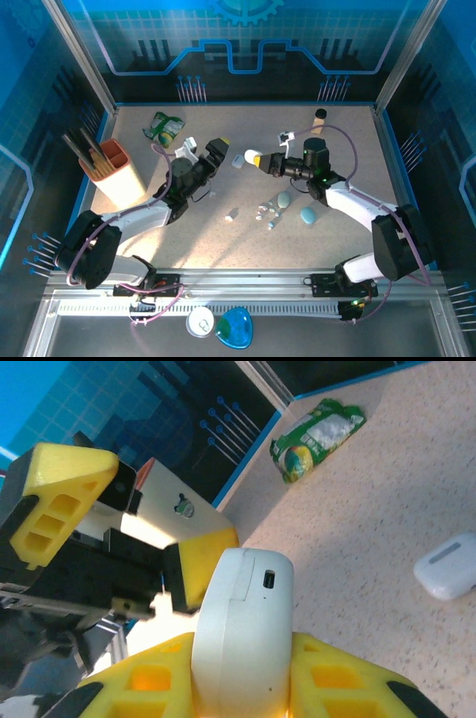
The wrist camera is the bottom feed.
**Find the depth of the white charging case at pixel (242, 636).**
7.3 centimeters.

**Based on this photo, what's the distance between pixel (52, 435) and pixel (220, 463)?**
37.3 centimeters.

**What distance separates pixel (438, 559) from the camera?**
24.7 centimeters.

**Please determine whether pixel (52, 435) is closer to the camera than pixel (72, 487). Yes or no?**
No.

**Estimate how far from the lens pixel (21, 619) is.**
19.1 centimeters.

